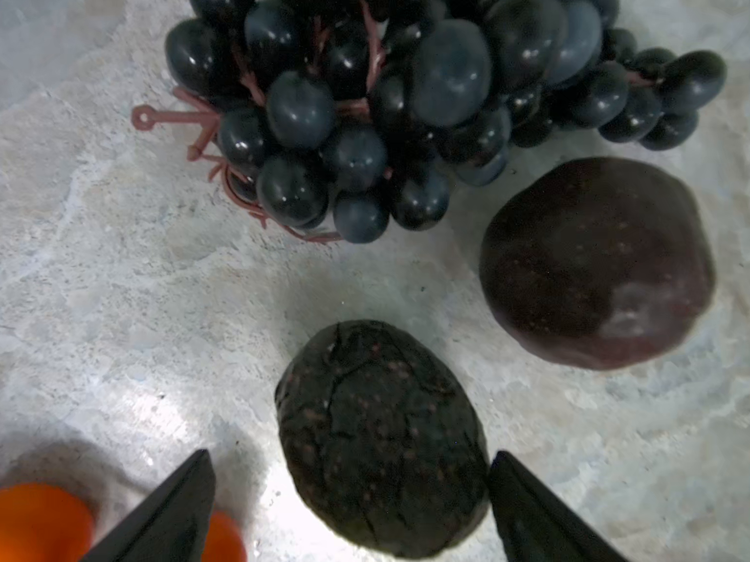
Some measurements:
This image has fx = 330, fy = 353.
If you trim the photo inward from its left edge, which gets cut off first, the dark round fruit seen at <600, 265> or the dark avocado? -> the dark avocado
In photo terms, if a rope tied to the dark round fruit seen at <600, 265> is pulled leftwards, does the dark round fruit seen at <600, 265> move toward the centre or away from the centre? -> toward the centre
